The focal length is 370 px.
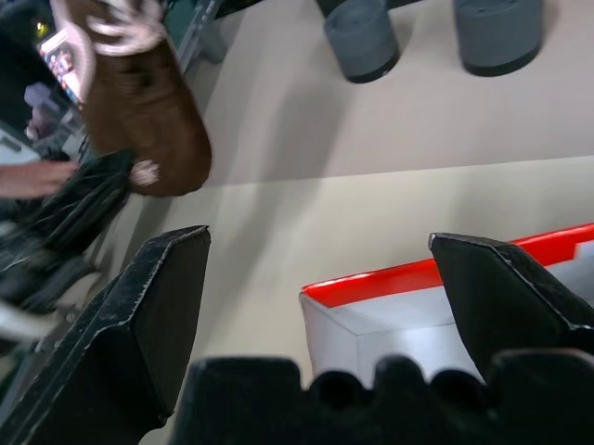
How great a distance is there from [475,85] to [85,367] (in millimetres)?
308

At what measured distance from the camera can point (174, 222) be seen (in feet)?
1.203

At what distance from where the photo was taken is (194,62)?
544 millimetres

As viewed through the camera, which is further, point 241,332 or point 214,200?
point 214,200

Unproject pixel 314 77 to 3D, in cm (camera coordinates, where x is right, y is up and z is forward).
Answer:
(2.3, 15.0, 38.2)

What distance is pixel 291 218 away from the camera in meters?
0.294

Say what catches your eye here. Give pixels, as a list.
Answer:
- lifted shoe (148, 120)

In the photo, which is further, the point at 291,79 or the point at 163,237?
the point at 291,79

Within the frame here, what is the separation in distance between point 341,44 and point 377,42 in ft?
0.104

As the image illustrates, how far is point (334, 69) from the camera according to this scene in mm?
374

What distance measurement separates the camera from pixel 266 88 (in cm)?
41.3

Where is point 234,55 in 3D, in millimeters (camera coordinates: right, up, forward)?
(-78, 224, 494)

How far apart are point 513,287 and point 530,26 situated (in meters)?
0.259

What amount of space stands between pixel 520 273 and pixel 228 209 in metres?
0.286

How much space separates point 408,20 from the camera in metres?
0.358

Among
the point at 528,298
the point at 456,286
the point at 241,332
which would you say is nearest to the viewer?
the point at 528,298

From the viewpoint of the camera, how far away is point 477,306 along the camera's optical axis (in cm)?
8.0

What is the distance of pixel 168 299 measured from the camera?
0.069 metres
